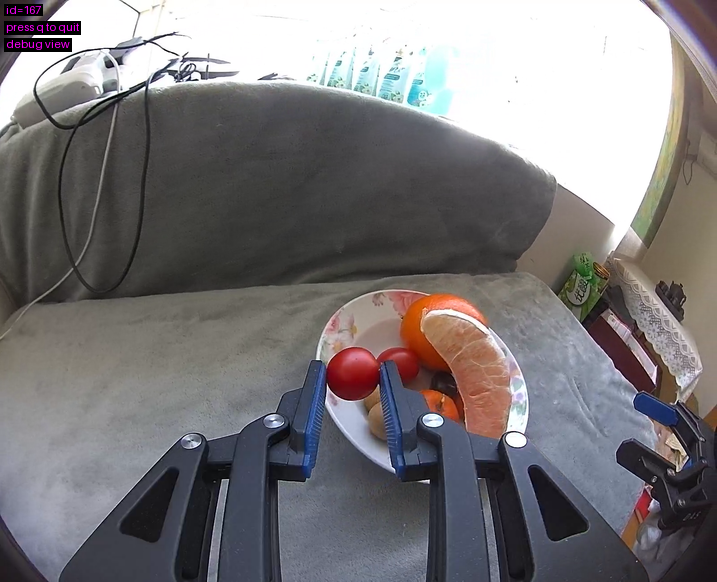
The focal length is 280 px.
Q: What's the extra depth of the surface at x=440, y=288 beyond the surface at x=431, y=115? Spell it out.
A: ten centimetres
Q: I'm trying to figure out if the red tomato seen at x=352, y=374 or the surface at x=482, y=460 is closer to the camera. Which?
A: the surface at x=482, y=460
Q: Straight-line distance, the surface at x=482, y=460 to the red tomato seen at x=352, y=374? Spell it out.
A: seven centimetres
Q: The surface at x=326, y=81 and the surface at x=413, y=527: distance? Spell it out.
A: seventy-two centimetres
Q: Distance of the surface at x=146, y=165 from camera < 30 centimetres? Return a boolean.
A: true
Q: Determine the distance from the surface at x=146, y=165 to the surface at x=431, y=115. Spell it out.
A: twenty-eight centimetres
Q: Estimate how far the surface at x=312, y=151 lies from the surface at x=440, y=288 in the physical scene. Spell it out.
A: twenty-two centimetres
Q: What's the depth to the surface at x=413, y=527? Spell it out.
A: thirteen centimetres
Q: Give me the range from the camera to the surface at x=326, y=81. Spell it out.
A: forty-seven centimetres
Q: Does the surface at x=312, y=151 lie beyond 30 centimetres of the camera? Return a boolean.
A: false
